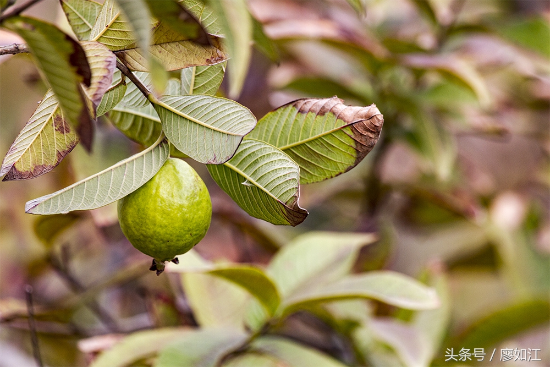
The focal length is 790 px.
<question>I'm about to grab the guava fruit near column 166, row 213. How wide is it? No need to be exact. Don't use digits.</question>
<answer>six centimetres</answer>
<question>What's the minimum gripper opening that fits around the leaf underside near column 321, row 135? No need to be exact. Don't use digits.</question>
<answer>five centimetres</answer>
<question>What's your best estimate of how long the midrib of leaf near column 106, row 169 is? No need to be exact. Don't use digits.</question>
<answer>nine centimetres</answer>
<question>Camera distance of the midrib of leaf near column 106, row 169? No need to be exact. Don't use digits.</question>
<answer>forty-six centimetres</answer>
